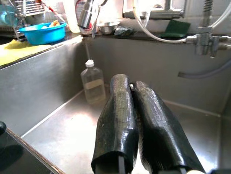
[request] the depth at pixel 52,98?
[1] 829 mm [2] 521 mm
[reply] 2
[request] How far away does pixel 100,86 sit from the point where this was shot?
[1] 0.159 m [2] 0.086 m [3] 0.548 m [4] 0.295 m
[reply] 3
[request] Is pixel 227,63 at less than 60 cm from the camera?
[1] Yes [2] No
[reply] 1
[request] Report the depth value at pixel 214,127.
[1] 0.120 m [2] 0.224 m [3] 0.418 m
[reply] 3
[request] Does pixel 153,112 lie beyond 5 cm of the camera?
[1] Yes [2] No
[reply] 1
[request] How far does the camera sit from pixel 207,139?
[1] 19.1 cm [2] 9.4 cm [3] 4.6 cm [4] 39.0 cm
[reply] 4
